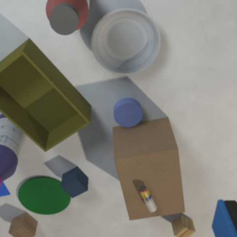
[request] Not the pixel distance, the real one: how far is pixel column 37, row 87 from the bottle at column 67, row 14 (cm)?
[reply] 19.4
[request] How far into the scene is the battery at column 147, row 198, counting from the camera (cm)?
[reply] 50.9
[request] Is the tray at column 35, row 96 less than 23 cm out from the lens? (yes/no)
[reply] No
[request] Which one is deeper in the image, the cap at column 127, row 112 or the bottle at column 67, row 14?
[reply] cap
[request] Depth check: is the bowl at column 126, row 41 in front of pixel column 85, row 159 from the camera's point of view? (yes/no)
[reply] Yes
